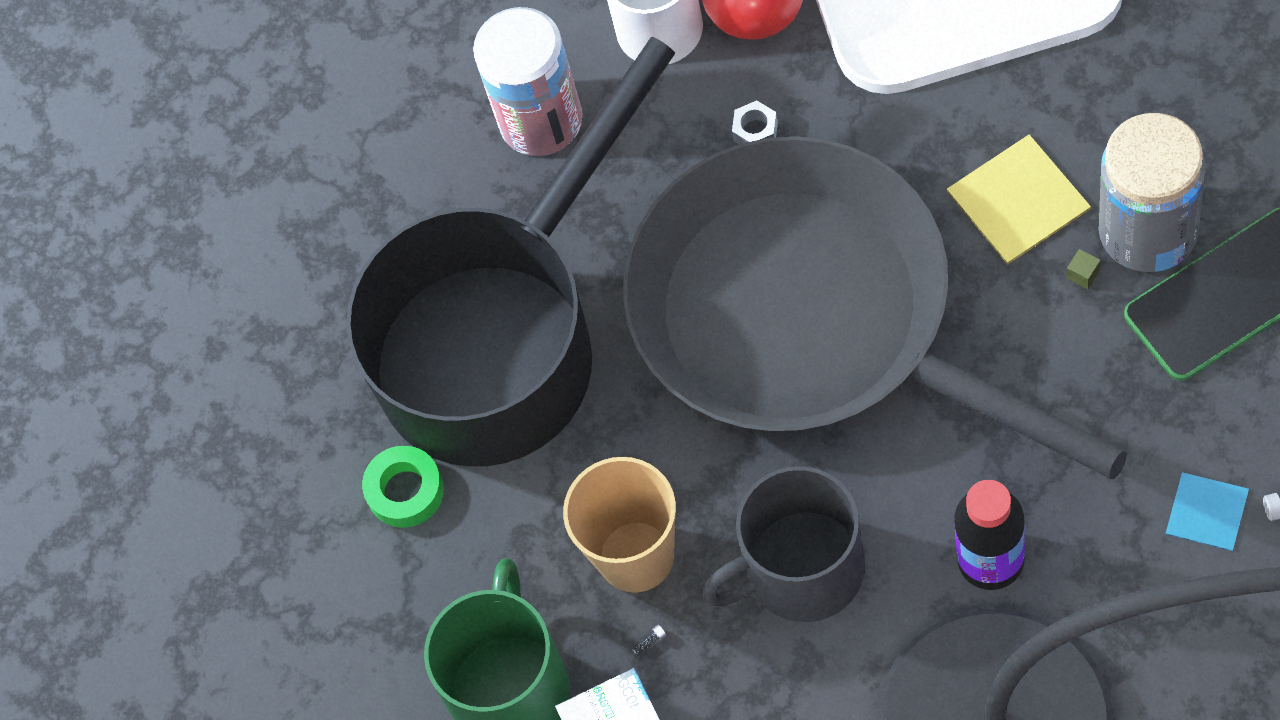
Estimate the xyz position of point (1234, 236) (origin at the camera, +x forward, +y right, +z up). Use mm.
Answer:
(2203, 440, 91)

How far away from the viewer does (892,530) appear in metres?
2.151

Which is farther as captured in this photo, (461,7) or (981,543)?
(461,7)

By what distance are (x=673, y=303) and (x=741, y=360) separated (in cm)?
7.1

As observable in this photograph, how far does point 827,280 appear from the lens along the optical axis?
223.3cm

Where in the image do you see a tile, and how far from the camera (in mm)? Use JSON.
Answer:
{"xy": [1018, 199], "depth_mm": 2241}

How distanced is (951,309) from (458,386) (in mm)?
373

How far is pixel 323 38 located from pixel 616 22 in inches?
9.75

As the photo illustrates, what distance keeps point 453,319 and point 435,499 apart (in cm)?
15.0

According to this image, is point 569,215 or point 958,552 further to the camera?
point 569,215

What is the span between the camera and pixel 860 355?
220.5cm

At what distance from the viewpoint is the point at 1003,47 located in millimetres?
2296

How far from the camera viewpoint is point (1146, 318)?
7.168ft

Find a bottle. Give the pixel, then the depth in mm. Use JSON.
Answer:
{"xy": [990, 536], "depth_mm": 2042}

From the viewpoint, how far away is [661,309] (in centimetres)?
223.5

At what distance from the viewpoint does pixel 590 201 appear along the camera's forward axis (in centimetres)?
228.9

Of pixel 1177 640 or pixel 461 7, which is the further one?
pixel 461 7

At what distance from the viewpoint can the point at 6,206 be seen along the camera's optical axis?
7.714 ft

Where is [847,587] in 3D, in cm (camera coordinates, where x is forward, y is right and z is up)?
(210.3, 14.7, -16.1)
